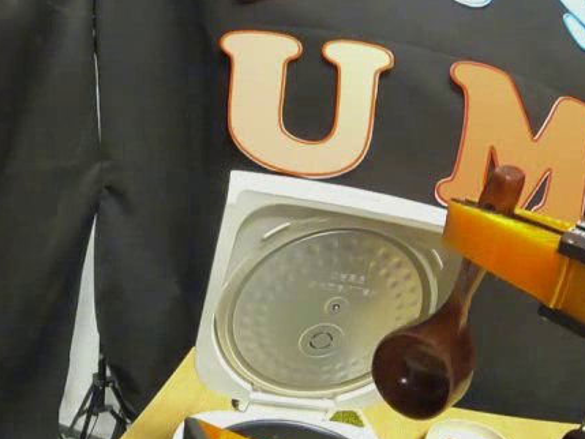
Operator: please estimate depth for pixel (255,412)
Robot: 42.9 centimeters
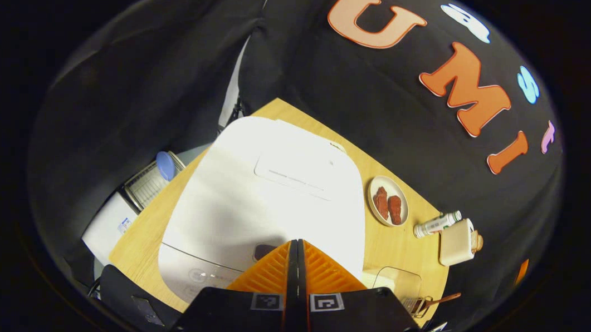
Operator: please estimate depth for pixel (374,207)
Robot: 47.9 centimeters
